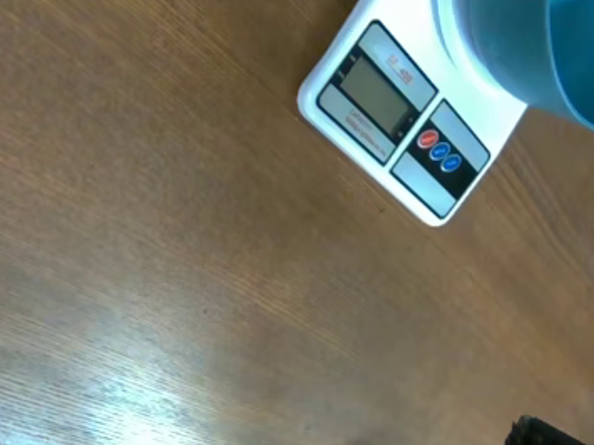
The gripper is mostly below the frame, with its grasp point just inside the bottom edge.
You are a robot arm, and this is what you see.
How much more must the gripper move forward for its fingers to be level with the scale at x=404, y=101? 25.4 centimetres
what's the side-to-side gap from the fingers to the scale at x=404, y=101 8.5 centimetres to the right
